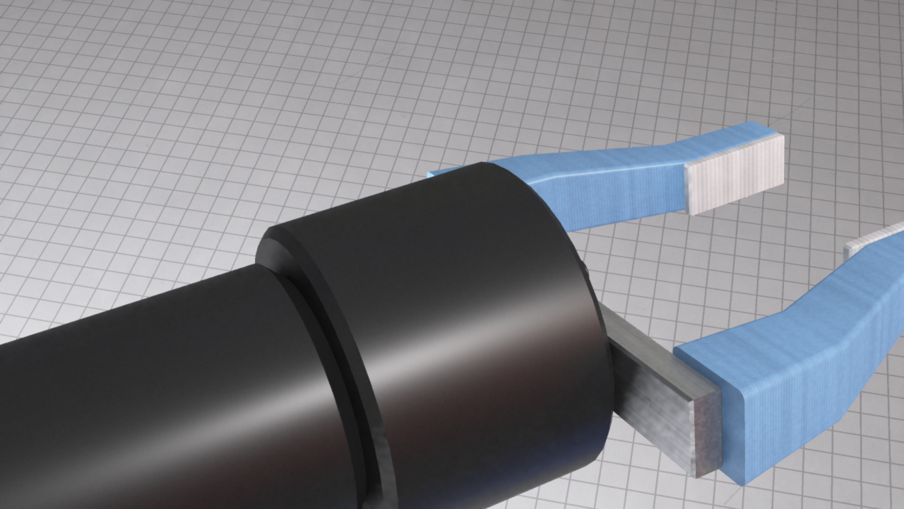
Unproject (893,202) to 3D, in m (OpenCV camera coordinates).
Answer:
(0.278, -0.033, 0.784)

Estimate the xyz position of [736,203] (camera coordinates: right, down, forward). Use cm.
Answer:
(17.9, -3.2, 78.6)

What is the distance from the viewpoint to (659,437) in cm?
19.7

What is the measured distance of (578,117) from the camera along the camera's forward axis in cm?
84.3

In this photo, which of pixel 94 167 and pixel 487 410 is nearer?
pixel 487 410

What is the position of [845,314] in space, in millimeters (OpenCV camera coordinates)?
(64, 10, 202)

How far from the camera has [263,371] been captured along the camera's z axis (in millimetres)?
187

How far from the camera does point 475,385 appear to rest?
0.629 ft

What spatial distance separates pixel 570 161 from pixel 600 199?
11 millimetres

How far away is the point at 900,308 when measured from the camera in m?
0.214

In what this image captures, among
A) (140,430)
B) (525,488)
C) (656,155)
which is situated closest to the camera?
(140,430)

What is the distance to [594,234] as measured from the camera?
76.9 cm

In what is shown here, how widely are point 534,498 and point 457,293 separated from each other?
0.466 metres

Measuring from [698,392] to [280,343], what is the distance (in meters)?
0.063

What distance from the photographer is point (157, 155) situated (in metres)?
0.821

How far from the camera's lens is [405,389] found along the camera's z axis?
0.187 meters

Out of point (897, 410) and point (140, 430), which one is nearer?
point (140, 430)

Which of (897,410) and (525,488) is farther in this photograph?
(897,410)

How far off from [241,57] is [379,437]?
737 mm

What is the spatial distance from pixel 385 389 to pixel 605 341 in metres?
0.038

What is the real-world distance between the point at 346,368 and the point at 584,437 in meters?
0.044

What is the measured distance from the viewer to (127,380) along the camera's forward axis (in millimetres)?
182

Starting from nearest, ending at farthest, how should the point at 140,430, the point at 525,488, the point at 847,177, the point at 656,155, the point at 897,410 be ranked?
the point at 140,430
the point at 525,488
the point at 656,155
the point at 897,410
the point at 847,177
